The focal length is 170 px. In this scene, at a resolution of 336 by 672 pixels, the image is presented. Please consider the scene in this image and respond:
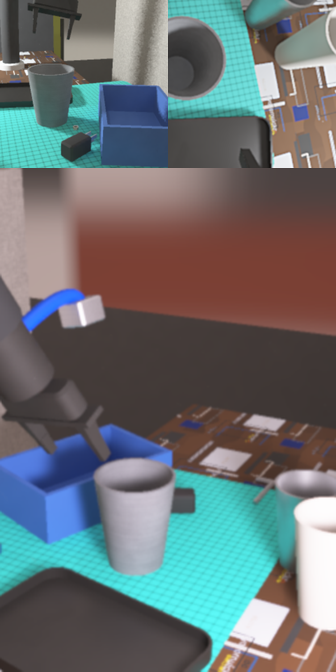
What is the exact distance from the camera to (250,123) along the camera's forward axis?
0.30 m

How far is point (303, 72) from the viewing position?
37.7 cm

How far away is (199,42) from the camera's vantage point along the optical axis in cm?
20.3

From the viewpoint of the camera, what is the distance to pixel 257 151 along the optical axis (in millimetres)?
306

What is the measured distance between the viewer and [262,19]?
0.29 m

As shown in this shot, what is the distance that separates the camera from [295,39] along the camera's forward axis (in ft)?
0.98

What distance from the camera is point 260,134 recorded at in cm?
31.3
